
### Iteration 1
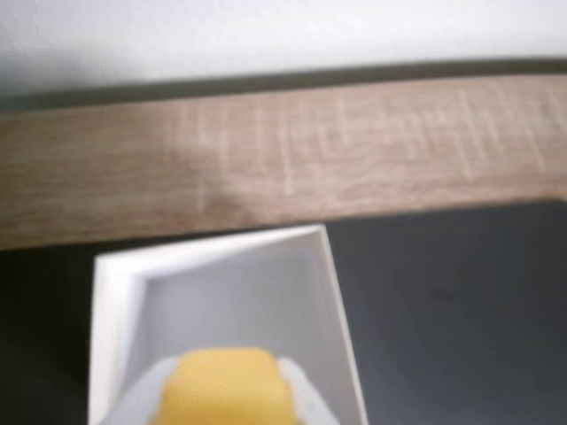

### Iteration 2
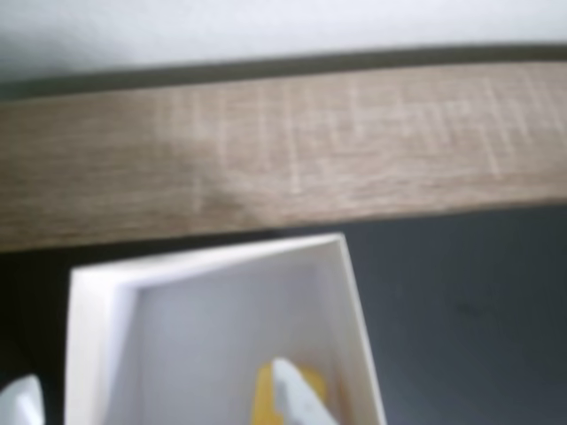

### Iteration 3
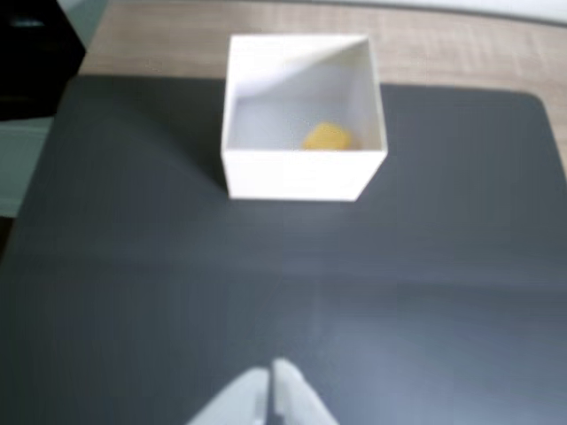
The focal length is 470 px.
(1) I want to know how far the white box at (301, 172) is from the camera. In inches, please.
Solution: 19.9
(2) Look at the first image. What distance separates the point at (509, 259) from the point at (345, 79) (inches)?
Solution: 11.4
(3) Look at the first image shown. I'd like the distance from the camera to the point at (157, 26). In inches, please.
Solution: 19.2
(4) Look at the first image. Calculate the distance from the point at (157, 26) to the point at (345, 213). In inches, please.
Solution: 10.8
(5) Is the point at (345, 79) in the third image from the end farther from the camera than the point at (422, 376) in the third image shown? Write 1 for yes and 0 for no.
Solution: 1
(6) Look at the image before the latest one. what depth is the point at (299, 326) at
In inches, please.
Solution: 15.4
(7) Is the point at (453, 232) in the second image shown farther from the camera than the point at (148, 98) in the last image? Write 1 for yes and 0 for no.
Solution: 0
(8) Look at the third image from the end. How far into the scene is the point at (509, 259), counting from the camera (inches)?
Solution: 18.3
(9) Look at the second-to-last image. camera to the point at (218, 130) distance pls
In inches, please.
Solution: 18.8
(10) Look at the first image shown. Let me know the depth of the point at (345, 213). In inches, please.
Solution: 19.2
